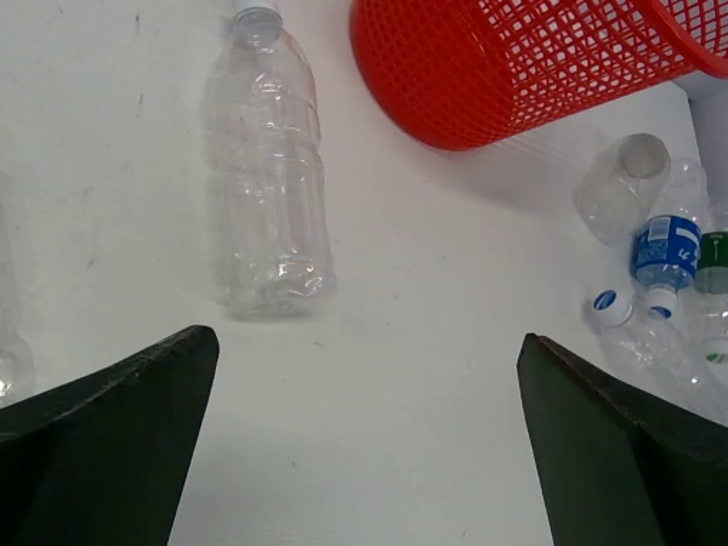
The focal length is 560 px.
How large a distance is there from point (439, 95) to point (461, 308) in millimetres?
168

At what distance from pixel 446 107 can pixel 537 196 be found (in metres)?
0.172

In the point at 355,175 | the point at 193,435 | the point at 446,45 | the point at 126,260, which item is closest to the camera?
the point at 193,435

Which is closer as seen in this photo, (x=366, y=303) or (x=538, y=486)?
(x=366, y=303)

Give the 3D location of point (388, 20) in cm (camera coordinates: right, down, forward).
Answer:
(1.8, -19.0, 42.4)

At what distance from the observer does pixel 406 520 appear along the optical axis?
0.375 metres

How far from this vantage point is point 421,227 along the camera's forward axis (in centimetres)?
45.3

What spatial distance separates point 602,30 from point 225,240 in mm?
264

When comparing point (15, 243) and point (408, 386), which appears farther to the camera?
point (408, 386)

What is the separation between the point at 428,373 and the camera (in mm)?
418

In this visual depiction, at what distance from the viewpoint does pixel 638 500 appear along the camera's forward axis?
7.8 cm

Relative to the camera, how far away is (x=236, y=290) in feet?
1.139

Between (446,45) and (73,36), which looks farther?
(446,45)

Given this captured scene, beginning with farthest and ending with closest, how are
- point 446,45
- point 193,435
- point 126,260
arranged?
point 446,45 → point 126,260 → point 193,435

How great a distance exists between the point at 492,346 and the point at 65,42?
1.200 feet

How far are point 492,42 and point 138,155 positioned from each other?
240mm

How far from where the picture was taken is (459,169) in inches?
19.61

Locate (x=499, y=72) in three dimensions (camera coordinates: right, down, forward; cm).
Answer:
(9.5, -14.1, 39.1)

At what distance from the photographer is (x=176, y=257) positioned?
13.03 inches

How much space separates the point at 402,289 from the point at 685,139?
645mm

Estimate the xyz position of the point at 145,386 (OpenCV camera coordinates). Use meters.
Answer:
(-0.042, 0.022, 0.110)

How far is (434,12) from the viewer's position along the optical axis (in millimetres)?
392

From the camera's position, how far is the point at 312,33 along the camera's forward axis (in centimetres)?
43.7
